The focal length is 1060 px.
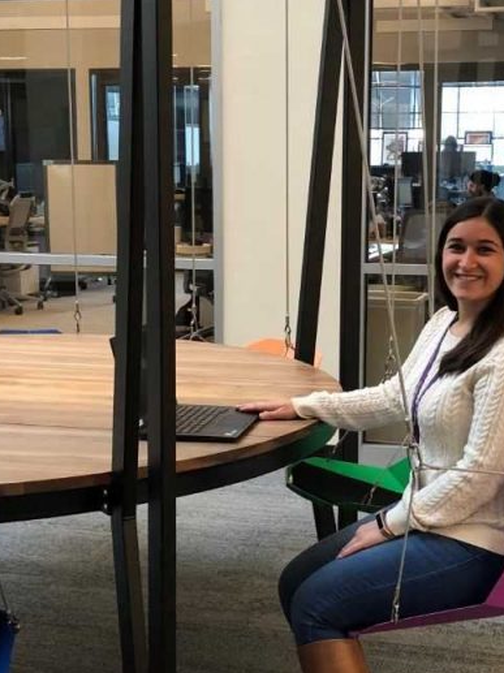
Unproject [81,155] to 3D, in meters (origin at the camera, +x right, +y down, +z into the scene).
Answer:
(-0.84, -0.89, 5.20)

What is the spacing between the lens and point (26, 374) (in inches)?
119

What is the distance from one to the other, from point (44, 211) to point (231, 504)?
6.01 feet

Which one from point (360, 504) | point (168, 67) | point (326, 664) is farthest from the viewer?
point (360, 504)

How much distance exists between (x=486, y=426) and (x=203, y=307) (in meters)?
3.05

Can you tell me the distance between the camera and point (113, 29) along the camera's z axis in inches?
200

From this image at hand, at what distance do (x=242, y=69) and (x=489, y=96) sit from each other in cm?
111

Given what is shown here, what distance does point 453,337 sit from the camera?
2354 mm

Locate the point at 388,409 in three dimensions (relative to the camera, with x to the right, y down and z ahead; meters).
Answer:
(0.33, 0.18, 2.59)

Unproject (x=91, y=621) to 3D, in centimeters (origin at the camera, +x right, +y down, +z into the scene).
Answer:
(-49, 87, 325)

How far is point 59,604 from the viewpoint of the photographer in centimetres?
338

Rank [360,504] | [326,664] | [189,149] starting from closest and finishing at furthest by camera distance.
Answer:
1. [326,664]
2. [360,504]
3. [189,149]

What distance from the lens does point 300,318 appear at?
3.53 m

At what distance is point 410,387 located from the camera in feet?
7.95

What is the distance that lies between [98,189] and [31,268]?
1.80 feet

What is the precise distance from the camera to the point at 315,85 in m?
4.69

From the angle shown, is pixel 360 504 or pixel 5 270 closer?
pixel 360 504

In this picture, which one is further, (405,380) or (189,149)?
(189,149)

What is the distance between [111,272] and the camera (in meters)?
5.27

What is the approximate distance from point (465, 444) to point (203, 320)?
9.73ft

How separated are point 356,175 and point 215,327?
1106mm

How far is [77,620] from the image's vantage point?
3263 millimetres
